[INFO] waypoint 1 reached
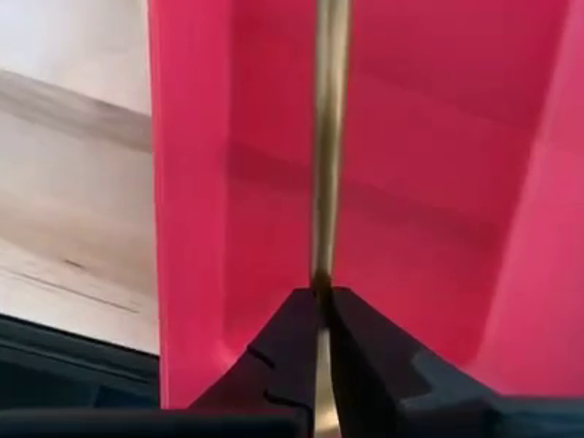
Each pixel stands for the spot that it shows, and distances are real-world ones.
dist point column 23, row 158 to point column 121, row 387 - 10.1 centimeters.
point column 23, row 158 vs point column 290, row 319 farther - Point column 23, row 158.
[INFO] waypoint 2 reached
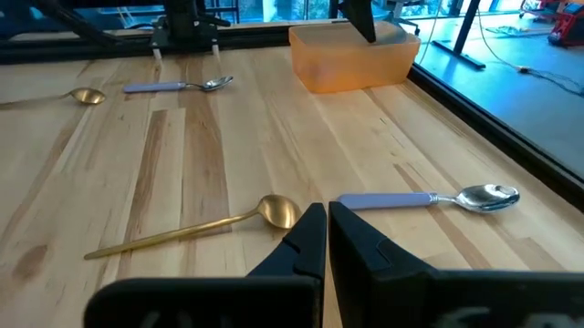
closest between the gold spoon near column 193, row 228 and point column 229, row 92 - The gold spoon near column 193, row 228.
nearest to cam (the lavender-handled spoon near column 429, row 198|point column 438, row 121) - The lavender-handled spoon near column 429, row 198.
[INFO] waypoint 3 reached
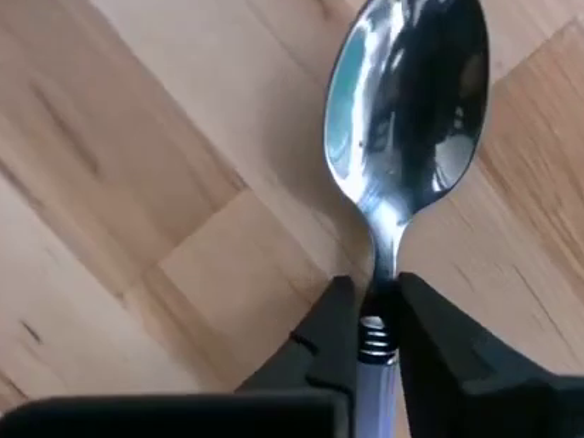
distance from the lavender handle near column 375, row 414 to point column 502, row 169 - 5.8 centimeters.
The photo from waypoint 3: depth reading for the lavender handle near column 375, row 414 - 9.7 centimeters.
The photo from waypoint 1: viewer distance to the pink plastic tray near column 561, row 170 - 17.0 centimeters.
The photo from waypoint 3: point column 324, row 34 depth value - 8.8 centimeters.
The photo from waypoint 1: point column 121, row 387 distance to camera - 19.6 centimeters.
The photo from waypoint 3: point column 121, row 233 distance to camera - 9.7 centimeters.
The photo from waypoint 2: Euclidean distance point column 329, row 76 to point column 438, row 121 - 16.6 centimeters.
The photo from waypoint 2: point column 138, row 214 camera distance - 26.7 centimeters.
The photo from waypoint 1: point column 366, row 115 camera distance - 16.0 centimeters.
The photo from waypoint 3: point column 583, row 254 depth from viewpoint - 9.4 centimeters.
